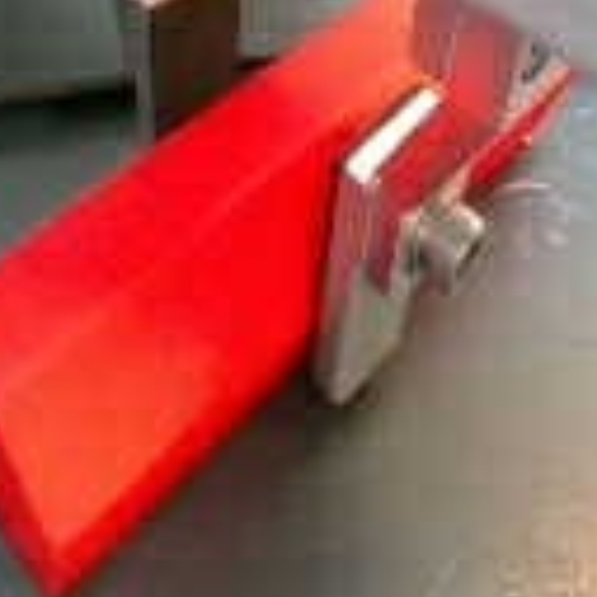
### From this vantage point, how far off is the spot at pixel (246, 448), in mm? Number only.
140

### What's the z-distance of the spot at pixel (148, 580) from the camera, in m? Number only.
0.122

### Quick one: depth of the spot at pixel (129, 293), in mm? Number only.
106

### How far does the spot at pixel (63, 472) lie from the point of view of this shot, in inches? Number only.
4.0

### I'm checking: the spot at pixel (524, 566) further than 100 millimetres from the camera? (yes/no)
Yes

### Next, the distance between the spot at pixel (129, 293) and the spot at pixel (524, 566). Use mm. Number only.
76

